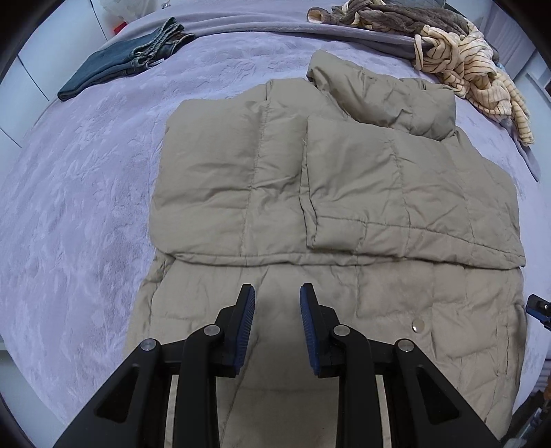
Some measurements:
can see the large beige quilted puffer jacket: Yes.
camera range to the surface at (430, 267): 17.3 centimetres.
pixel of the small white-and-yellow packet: No small white-and-yellow packet visible.
farther from viewpoint the surface at (142, 101) vs the surface at (357, 149): The surface at (142, 101).
